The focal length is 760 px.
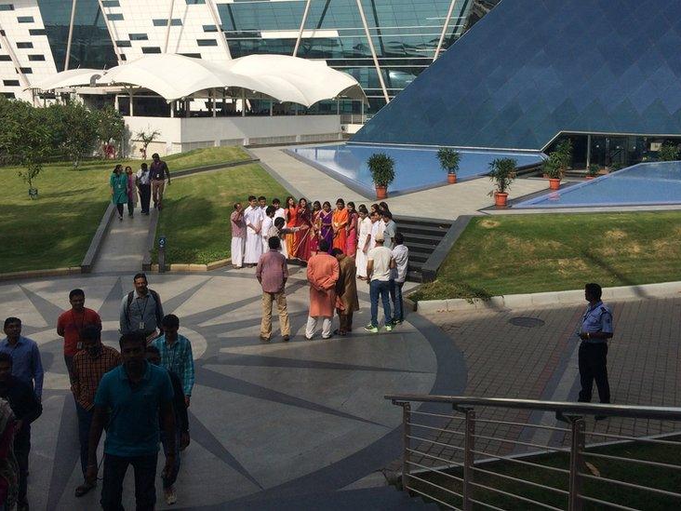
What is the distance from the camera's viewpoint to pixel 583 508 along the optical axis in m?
5.58

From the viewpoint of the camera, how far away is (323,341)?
36.3 feet

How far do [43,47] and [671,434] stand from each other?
71.1 metres

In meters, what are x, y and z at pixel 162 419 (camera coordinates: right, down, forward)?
(-1.20, 1.10, 5.14)

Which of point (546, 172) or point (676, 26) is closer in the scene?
point (546, 172)

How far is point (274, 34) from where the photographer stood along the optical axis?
2425 inches

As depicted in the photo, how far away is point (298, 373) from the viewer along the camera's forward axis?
962 cm

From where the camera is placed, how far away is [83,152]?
1647 inches

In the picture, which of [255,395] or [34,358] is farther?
[255,395]

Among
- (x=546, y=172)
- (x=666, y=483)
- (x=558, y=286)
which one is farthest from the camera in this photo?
(x=546, y=172)

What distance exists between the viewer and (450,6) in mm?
54206

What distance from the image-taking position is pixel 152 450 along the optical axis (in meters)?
5.04

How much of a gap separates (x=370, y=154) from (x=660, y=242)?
20.7 metres

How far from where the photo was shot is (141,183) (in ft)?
67.7

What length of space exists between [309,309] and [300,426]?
4.22 meters

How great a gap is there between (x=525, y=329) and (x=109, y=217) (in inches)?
509

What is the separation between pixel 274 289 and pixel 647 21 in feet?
91.1

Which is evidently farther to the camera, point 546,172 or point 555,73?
point 555,73

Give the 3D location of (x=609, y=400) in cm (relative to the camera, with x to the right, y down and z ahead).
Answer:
(297, 160, 837)

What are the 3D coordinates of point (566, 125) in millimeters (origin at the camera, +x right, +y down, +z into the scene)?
(9865, -5695, 33155)

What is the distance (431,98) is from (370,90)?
23.1 m

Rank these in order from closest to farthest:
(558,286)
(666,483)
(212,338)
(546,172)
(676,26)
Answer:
(666,483)
(212,338)
(558,286)
(546,172)
(676,26)

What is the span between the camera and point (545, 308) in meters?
12.6
